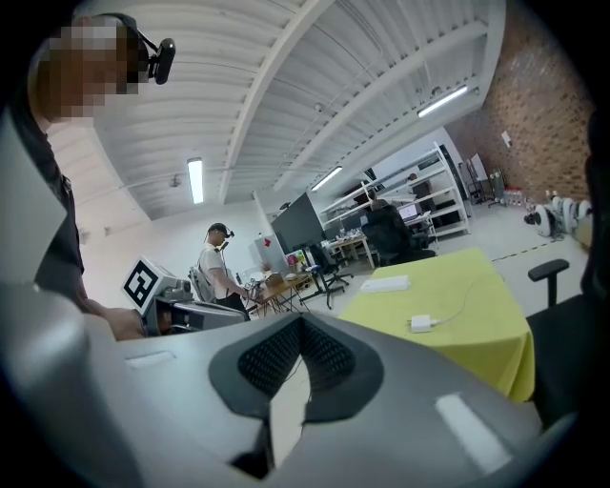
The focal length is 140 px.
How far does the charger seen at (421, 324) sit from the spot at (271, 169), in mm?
3258 millimetres
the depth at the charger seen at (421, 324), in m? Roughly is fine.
0.29 metres
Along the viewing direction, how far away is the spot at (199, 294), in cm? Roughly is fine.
119 centimetres
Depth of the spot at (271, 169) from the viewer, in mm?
2829 millimetres
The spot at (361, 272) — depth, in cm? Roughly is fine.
295 centimetres
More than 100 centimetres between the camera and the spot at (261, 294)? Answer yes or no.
Yes
